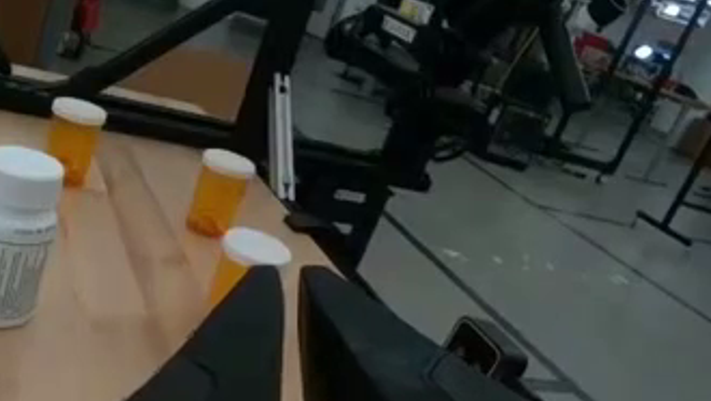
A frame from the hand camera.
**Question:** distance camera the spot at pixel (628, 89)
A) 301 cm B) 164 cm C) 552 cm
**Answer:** C

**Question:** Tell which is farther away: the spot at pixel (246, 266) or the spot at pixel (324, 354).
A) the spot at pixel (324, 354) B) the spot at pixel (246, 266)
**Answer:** B

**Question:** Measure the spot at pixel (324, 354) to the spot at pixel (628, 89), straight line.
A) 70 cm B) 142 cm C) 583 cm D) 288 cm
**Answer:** C

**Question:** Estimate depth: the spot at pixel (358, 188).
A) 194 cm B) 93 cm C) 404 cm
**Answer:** B

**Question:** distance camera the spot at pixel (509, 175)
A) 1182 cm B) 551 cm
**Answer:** B

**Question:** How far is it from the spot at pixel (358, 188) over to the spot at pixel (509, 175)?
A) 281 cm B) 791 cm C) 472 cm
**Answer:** C

